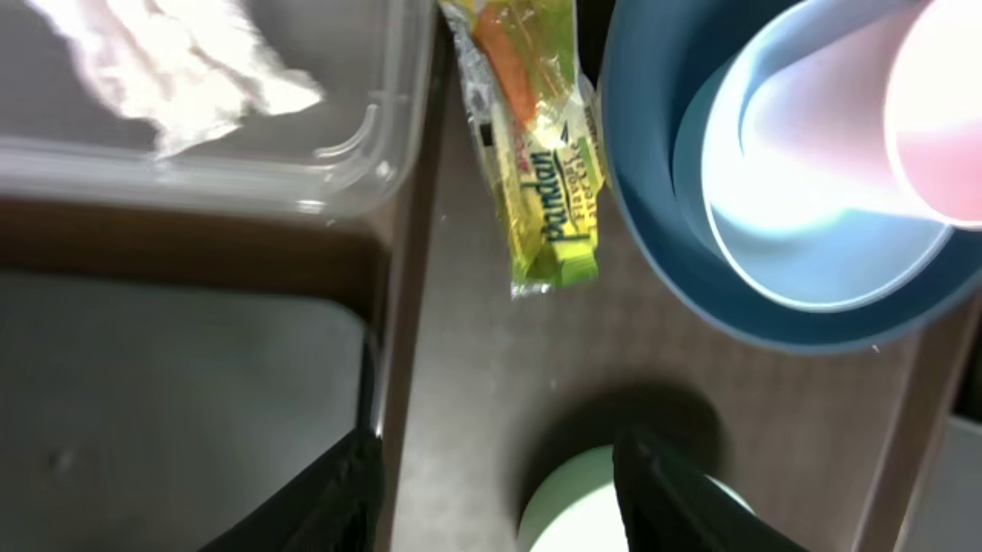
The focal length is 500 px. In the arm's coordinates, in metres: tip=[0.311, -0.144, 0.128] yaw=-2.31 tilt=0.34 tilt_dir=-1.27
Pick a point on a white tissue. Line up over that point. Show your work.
White tissue: pixel (175, 60)
Where the gripper would land: (441, 302)
Error right in the picture: about -0.093 m
Error up in the picture: about 0.093 m
Picture right, in the arm's axes = (cos(yaw), sin(yaw)) = (cos(-2.31), sin(-2.31)) = (-0.674, -0.739)
Picture up, in the arm's axes = (-sin(yaw), cos(yaw)) = (0.739, -0.674)
Move = error right * picture right + error up * picture up = -0.093 * (-0.674, -0.739) + 0.093 * (0.739, -0.674) = (0.131, 0.006) m
Target = tip + move = (0.311, -0.144) + (0.131, 0.006) = (0.442, -0.138) m
Distance to move = sqrt(0.131^2 + 0.006^2) = 0.131 m
Lined up before moving (within 0.02 m)? 0.131 >= 0.02, so no
